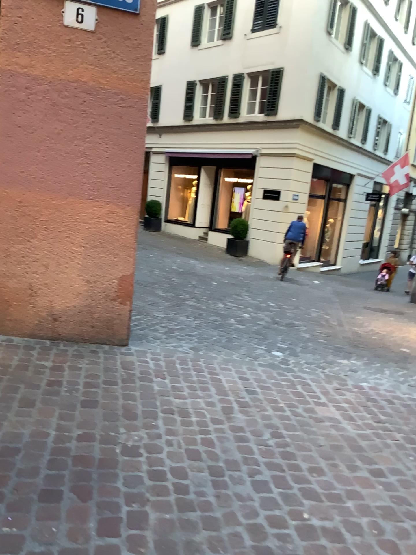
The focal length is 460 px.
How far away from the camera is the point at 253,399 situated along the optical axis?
9.73 ft

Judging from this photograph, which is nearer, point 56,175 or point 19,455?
point 19,455

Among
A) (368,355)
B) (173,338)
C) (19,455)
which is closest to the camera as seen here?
(19,455)

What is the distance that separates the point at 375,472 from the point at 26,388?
191 centimetres

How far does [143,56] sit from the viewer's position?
124 inches

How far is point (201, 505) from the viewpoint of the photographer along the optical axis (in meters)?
1.88

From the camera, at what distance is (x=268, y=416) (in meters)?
2.76

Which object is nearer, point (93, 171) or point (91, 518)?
point (91, 518)

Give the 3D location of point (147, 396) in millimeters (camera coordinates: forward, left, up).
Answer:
(2727, 354, -741)

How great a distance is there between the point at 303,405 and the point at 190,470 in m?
1.13

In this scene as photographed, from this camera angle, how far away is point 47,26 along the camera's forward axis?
9.77 feet

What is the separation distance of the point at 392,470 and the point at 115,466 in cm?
141

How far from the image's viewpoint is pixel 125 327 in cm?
358

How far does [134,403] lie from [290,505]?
3.40 ft

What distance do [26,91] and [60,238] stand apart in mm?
991

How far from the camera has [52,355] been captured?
3.07 m

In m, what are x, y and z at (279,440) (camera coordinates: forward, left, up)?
(2.50, -0.39, -0.91)

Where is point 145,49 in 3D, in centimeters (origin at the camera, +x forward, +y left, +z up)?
(314, 42, 151)

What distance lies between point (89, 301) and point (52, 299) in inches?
10.2

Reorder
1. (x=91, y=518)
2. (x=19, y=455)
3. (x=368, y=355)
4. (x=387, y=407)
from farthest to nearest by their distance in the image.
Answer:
1. (x=368, y=355)
2. (x=387, y=407)
3. (x=19, y=455)
4. (x=91, y=518)

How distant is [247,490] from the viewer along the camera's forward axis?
202 centimetres

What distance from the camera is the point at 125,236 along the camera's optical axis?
338cm
